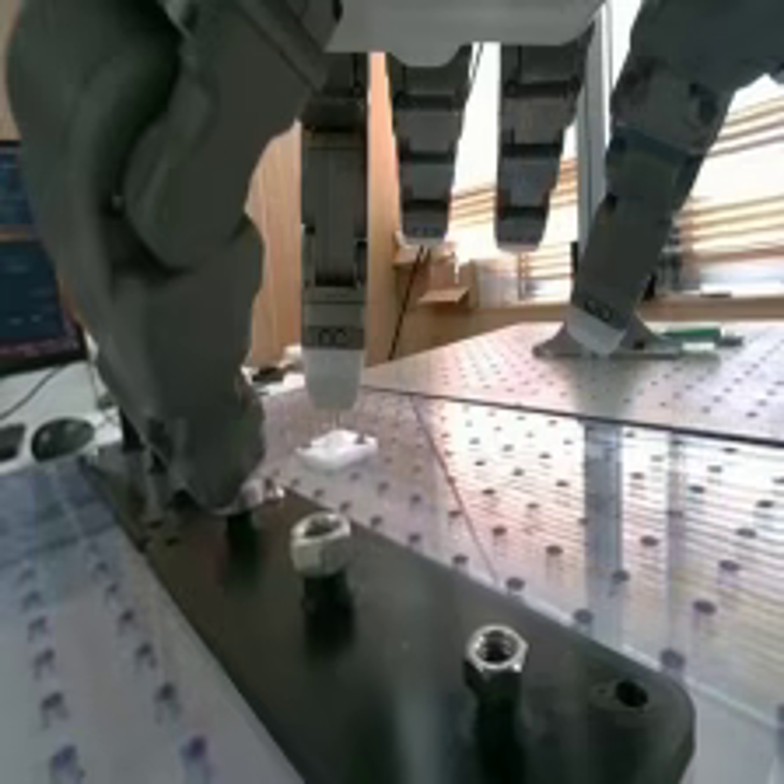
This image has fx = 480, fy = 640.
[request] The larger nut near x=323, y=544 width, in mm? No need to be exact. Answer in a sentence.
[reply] The true width of the larger nut near x=323, y=544 is 18 mm.
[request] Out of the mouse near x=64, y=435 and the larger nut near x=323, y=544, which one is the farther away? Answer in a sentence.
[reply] Of the two, the mouse near x=64, y=435 and the larger nut near x=323, y=544, the farther is the mouse.
